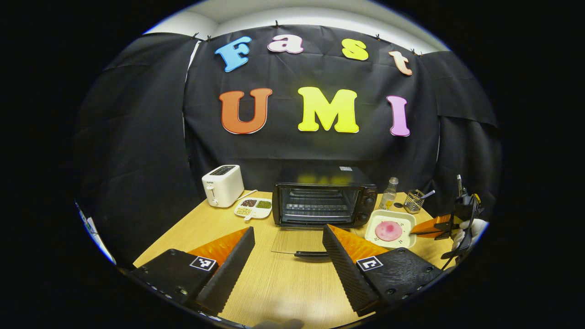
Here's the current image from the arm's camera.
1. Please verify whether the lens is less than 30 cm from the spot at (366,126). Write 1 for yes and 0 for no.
0
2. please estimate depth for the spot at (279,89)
Approx. 66.9 cm
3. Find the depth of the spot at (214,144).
Approx. 73.2 cm
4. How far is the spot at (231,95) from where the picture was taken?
Approx. 66.8 cm
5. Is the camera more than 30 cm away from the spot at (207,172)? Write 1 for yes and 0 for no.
1
